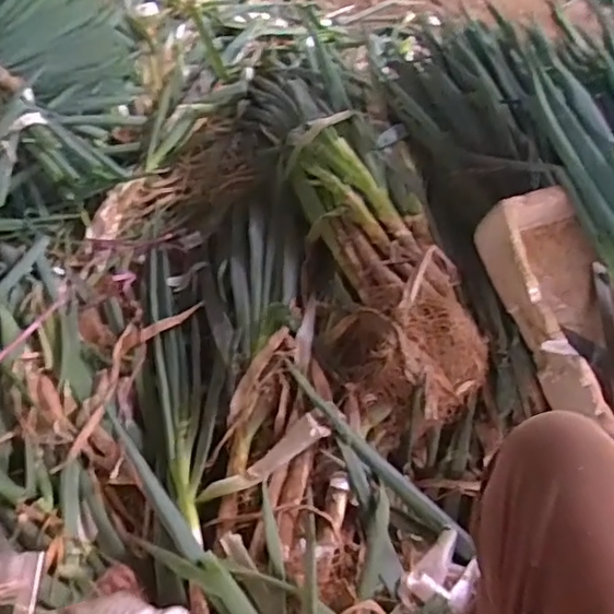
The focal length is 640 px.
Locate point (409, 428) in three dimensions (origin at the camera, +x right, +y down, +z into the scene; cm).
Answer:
(14.2, 16.9, 89.6)

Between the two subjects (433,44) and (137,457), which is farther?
(433,44)

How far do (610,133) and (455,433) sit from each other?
44.5 centimetres

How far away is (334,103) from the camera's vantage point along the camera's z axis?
1120 millimetres

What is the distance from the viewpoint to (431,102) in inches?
44.09

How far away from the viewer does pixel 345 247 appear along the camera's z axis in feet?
3.21

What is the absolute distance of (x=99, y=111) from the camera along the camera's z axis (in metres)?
1.23

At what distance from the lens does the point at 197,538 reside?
2.676 ft

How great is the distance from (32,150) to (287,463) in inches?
29.04

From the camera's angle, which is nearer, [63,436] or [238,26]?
[63,436]

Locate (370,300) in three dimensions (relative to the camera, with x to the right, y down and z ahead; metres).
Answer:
(0.090, -0.008, 0.909)

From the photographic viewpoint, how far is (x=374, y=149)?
3.381 ft

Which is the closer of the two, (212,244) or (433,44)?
(433,44)

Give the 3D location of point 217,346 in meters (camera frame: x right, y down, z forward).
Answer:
(-0.135, 0.060, 0.976)

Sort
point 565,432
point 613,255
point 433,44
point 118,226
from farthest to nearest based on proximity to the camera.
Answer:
point 118,226, point 433,44, point 613,255, point 565,432

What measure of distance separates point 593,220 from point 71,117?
932 millimetres

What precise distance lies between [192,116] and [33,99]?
28.9 centimetres

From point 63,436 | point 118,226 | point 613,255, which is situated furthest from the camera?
point 118,226

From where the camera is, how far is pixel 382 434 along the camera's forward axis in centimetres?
90.1

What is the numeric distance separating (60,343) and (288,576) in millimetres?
531

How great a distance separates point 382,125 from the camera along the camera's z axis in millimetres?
1065

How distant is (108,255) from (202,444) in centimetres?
43.3

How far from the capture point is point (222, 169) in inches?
48.34
